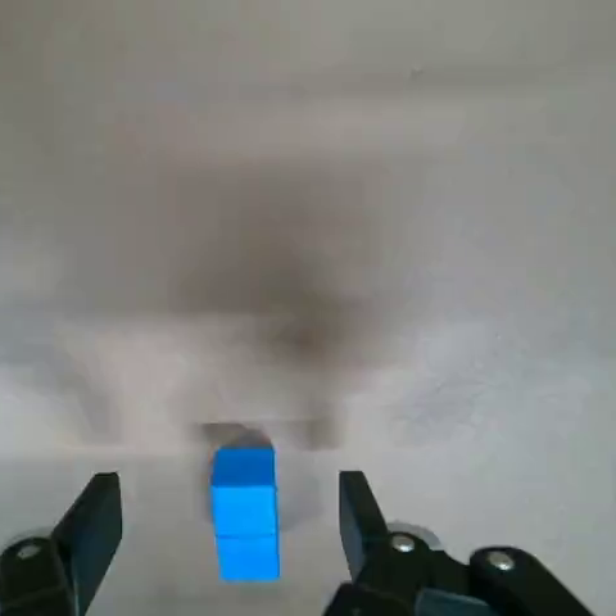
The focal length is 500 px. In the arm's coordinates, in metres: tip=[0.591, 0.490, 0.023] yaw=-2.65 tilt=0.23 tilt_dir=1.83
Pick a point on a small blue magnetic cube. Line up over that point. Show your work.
Small blue magnetic cube: at (241, 512)
Spot straight below the gripper: (233, 484)
Offset right in the picture: about 0.003 m
Offset up in the picture: about -0.003 m
Picture right, in the arm's axes = (cos(yaw), sin(yaw)) = (cos(-2.65), sin(-2.65)) = (-0.882, -0.472)
Picture up, in the arm's axes = (-sin(yaw), cos(yaw)) = (0.472, -0.882)
Move = offset right * picture right + offset up * picture up = 0.003 * (-0.882, -0.472) + (-0.003) * (0.472, -0.882) = (-0.004, 0.001) m
Target = tip + move = (0.591, 0.490) + (-0.004, 0.001) = (0.587, 0.491) m
Length of the move = sqrt((-0.004)^2 + 0.001^2) = 0.004 m
Lined up to begin with (within 0.02 m)? 0.004 < 0.02, so yes
